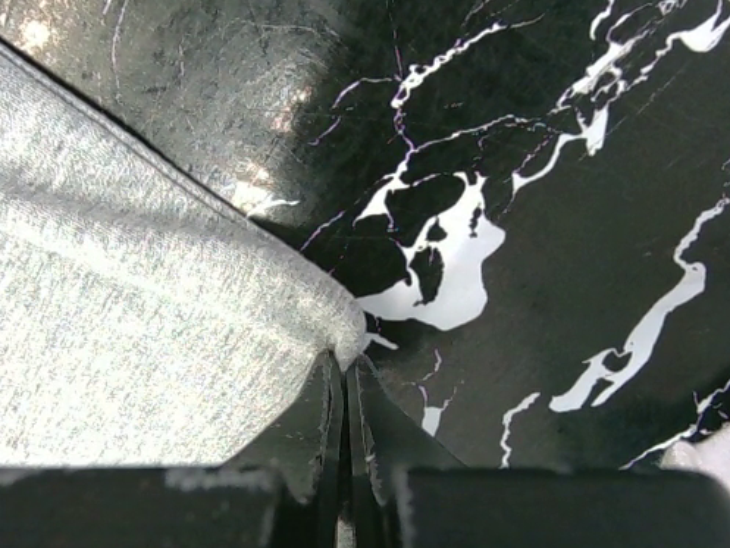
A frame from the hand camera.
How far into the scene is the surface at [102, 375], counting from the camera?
Its depth is about 5.9 inches.

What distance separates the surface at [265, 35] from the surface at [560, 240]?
It's about 3.2 inches.

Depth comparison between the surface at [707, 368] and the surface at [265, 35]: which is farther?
I think the surface at [707, 368].

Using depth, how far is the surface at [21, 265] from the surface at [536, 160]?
Approximately 4.9 inches.

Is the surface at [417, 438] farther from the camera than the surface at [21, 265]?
no

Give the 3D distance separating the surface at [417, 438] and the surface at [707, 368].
They're about 4.1 inches apart.

